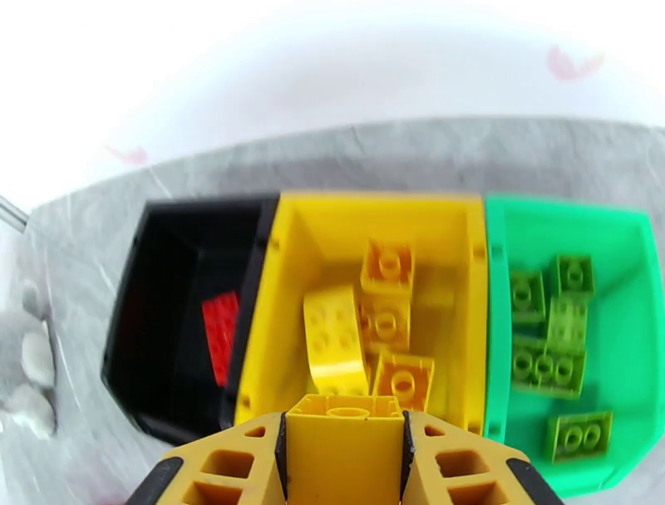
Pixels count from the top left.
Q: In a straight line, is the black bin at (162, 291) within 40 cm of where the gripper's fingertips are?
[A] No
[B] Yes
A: B
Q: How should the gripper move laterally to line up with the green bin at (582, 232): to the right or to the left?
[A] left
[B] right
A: B
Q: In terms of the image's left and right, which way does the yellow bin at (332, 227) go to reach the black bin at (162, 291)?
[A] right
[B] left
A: B
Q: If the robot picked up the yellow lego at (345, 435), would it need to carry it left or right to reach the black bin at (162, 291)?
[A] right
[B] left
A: B
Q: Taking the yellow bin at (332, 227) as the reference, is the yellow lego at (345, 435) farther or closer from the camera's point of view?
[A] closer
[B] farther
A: A
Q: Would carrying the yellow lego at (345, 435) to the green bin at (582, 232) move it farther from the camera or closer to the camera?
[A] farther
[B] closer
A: A
